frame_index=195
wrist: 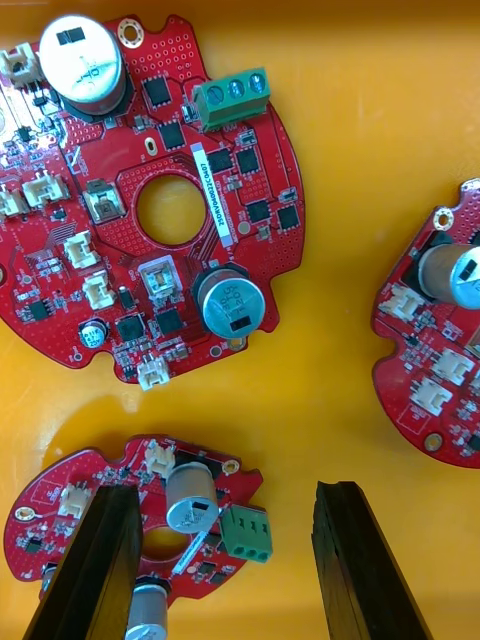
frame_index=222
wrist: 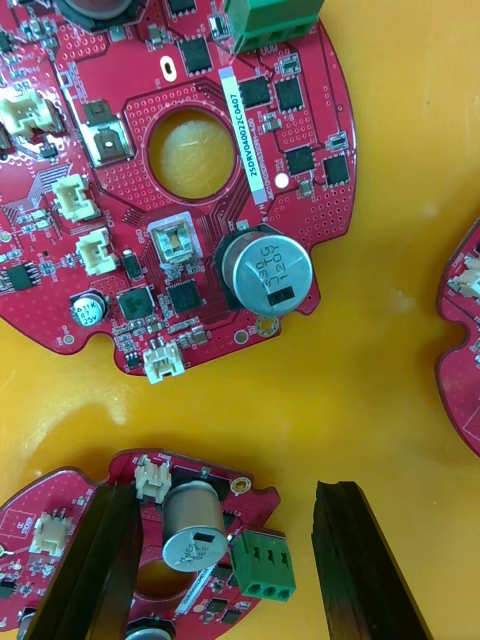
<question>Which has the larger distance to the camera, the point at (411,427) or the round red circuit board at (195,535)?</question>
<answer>the point at (411,427)</answer>
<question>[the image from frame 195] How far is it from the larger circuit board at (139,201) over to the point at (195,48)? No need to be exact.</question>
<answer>about 40 mm</answer>
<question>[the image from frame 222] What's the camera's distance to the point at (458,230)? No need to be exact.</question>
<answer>about 97 mm</answer>
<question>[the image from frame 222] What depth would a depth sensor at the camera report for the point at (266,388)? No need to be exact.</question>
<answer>about 108 mm</answer>
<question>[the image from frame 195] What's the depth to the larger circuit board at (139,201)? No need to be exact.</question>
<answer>about 108 mm</answer>
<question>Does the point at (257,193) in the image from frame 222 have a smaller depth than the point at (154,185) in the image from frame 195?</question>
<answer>yep</answer>
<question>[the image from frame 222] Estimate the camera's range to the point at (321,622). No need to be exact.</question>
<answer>about 139 mm</answer>
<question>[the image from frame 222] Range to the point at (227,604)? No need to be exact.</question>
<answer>about 126 mm</answer>
